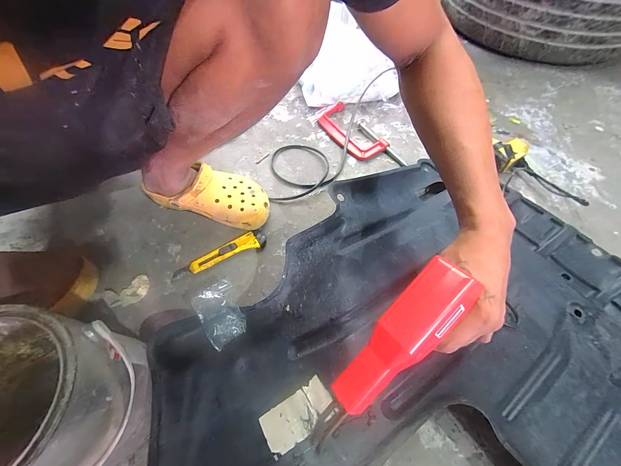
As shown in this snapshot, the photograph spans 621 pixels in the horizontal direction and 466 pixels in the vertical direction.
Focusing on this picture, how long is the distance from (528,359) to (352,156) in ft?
1.61

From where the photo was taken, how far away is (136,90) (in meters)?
0.27

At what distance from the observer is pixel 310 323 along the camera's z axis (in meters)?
0.37

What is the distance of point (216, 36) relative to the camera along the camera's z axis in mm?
224

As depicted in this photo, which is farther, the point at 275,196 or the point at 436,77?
the point at 275,196

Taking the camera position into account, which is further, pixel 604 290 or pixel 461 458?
pixel 604 290

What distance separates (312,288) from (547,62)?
107.4 centimetres

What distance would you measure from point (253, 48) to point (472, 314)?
309 mm

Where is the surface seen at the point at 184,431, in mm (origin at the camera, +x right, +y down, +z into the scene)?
(-137, 215, 289)

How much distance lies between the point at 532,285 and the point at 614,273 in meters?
0.16

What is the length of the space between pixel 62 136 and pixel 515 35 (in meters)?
1.18

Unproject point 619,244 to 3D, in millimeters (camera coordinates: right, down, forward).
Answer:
(626, 24, 540)

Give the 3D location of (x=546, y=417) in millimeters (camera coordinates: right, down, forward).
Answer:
(284, 222, 320)

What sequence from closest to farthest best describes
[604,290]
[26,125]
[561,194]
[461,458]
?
[26,125] → [461,458] → [604,290] → [561,194]

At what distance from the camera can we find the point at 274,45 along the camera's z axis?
8.94 inches

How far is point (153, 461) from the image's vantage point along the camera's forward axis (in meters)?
0.25

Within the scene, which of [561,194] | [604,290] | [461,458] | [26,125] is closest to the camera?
[26,125]

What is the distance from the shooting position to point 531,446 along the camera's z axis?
301mm

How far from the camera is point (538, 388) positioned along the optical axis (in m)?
0.34

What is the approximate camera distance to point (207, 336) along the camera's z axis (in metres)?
0.41

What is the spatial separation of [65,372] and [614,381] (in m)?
0.65

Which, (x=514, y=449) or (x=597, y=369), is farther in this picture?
(x=597, y=369)

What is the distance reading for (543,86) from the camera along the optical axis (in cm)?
81.6
